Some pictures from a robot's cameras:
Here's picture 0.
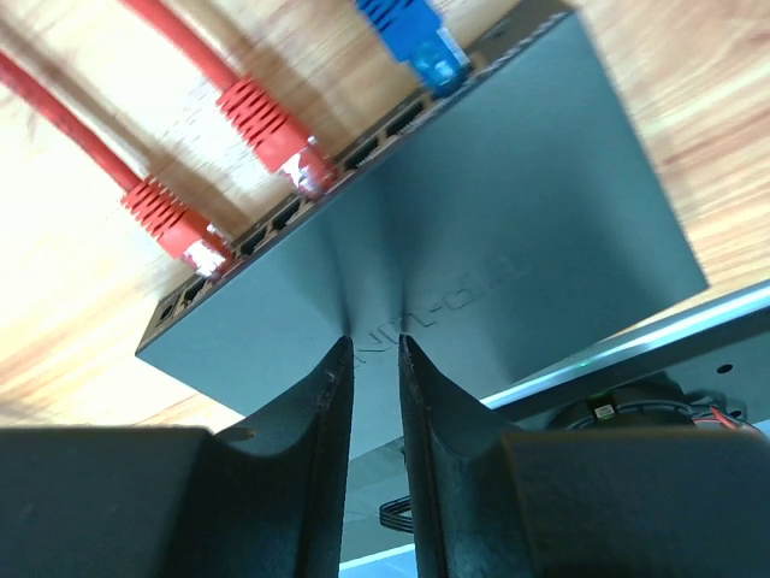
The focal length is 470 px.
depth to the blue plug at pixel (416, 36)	0.10 m.
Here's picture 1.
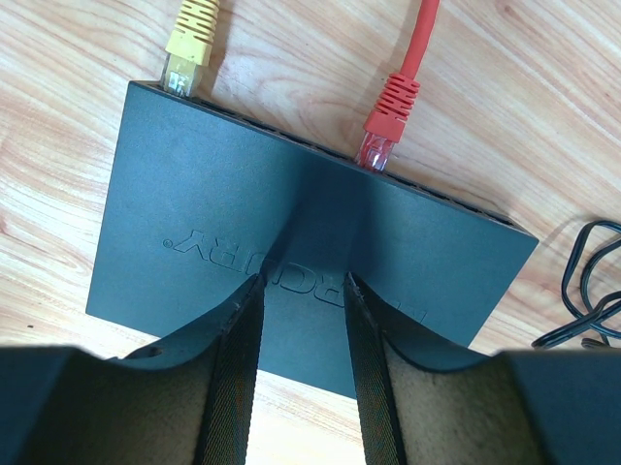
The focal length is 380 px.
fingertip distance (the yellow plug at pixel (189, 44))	0.09 m.
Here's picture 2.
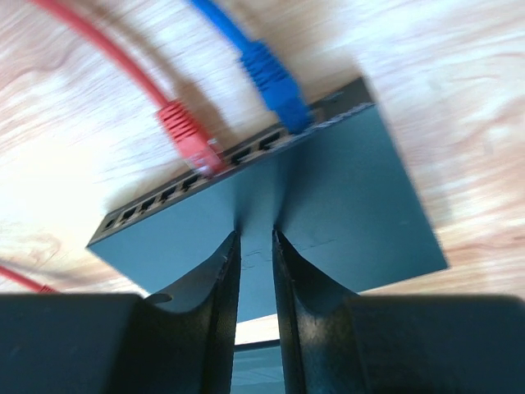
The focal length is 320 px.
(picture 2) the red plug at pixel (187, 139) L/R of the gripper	Left.
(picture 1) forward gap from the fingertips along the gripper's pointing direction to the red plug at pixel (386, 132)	0.03 m.
